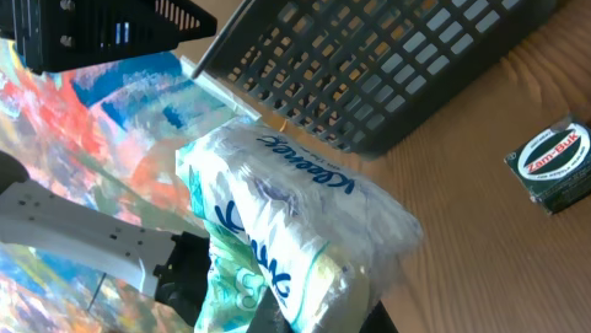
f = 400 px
Relative to the camera, the pack located at 286,234 sits at a depth of 67 millimeters.
The basket located at 386,30 has a depth from the camera of 462 millimeters.
The scene depth at pixel 350,321 is 70 millimeters.
The distance from the camera to the green box located at 565,166 comes out to 286 millimeters.
The photo places pixel 59,178 at a depth of 1171 millimeters.
From the camera's viewpoint, the closer of pixel 548,283 and pixel 424,219 is pixel 548,283.
